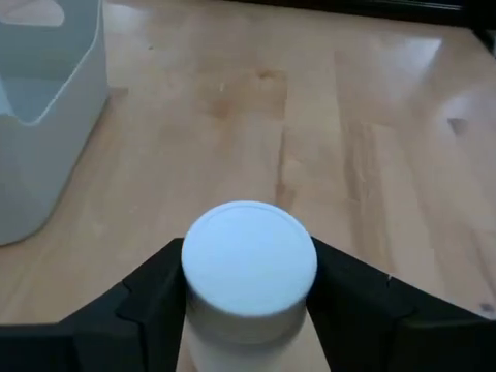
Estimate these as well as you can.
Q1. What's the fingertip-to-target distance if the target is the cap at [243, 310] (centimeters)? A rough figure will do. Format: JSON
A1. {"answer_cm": 3}

